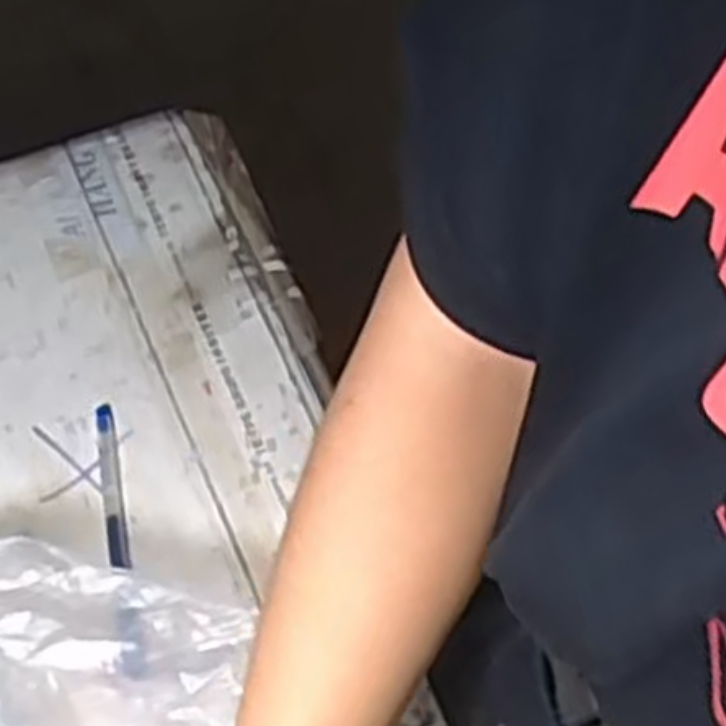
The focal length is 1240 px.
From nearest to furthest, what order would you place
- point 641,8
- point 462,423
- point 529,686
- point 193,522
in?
point 641,8 → point 462,423 → point 529,686 → point 193,522

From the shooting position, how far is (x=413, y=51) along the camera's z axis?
37.9cm

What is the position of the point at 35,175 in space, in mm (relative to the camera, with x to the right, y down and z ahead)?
(-187, -107, 706)

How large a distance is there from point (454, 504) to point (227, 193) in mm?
345

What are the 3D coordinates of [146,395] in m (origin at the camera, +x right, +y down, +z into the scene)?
(-0.113, 0.017, 0.648)

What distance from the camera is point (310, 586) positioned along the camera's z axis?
0.412 m

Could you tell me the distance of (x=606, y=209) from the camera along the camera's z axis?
313 mm

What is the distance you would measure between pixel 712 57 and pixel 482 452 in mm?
158

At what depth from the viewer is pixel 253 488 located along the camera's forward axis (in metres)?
0.623

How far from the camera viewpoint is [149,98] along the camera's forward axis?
1.995 metres

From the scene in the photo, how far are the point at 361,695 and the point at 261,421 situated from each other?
23.8cm

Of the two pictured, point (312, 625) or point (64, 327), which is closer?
point (312, 625)

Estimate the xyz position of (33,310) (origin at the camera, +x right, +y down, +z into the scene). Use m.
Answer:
(-0.178, -0.028, 0.672)

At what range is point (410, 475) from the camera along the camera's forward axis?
0.394m

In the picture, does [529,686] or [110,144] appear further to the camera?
[110,144]

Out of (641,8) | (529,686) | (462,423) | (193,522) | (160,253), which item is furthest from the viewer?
(160,253)

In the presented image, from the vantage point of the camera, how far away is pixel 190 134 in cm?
71.9

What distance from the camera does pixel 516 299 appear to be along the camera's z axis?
35.7cm

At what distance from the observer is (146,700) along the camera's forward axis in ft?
1.784

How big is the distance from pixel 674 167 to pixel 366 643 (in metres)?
0.199

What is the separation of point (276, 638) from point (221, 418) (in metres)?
0.228

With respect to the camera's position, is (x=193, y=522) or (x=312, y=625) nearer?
(x=312, y=625)

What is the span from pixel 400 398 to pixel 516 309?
0.164 ft
